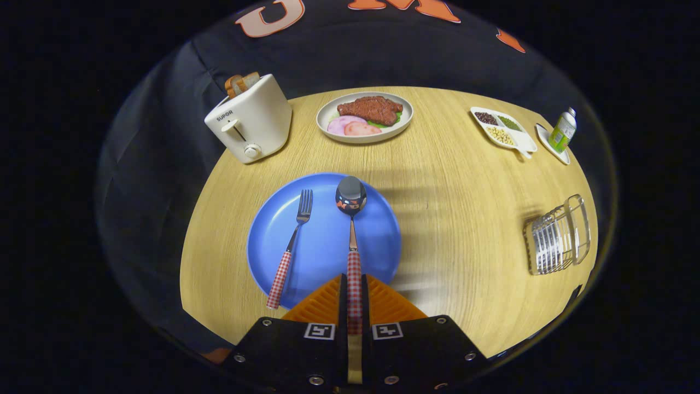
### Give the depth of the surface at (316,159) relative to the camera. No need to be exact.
13in

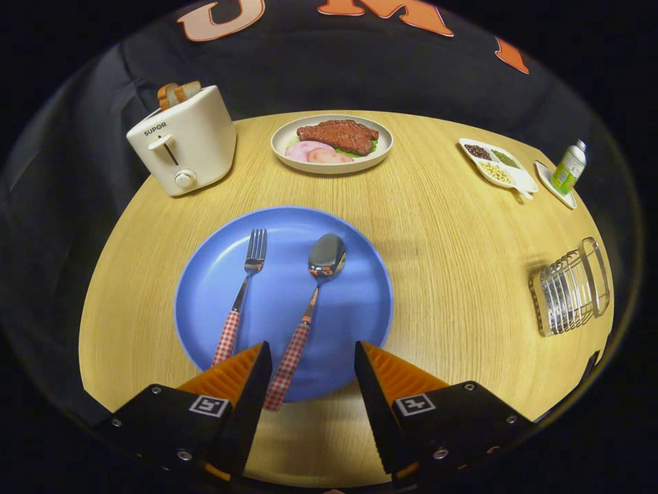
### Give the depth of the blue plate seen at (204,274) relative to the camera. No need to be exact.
9in

